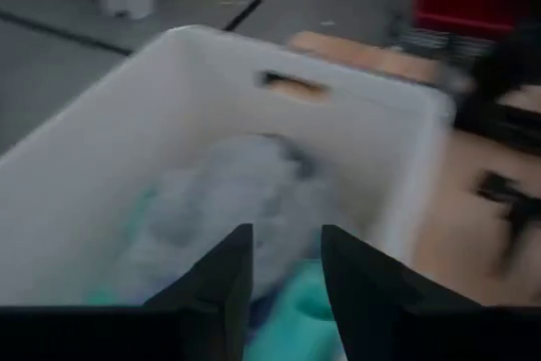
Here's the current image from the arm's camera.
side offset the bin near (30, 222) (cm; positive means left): +20.9
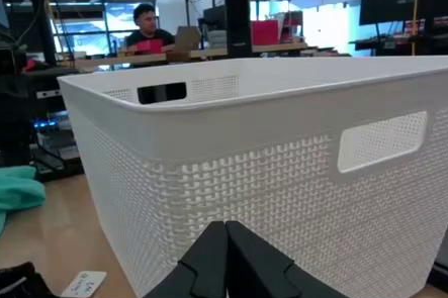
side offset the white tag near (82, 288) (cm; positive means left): +13.7
